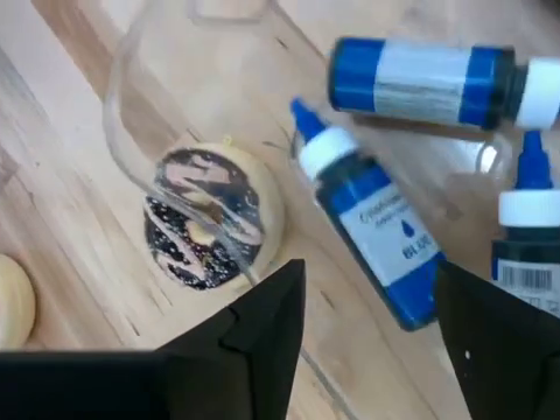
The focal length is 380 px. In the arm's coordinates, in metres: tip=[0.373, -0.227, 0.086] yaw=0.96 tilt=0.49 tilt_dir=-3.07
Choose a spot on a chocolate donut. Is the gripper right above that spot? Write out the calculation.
Chocolate donut: at (212, 216)
Spot straight below the gripper: (400, 257)
Gap right in the picture ~ -0.100 m
Gap up in the picture ~ 0.017 m
Picture right, in the arm's axes = (cos(yaw), sin(yaw)) = (cos(0.96), sin(0.96)) = (0.574, 0.819)
Picture up, in the arm's axes = (-sin(yaw), cos(yaw)) = (-0.819, 0.574)
Move = gap right * picture right + gap up * picture up = -0.100 * (0.574, 0.819) + 0.017 * (-0.819, 0.574) = (-0.071, -0.072) m
Goal = tip + move = (0.373, -0.227) + (-0.071, -0.072) = (0.302, -0.299) m
Distance to move = sqrt((-0.071)**2 + (-0.072)**2) = 0.101 m
Lined up (within 0.02 m)? 0.101 >= 0.02, so no
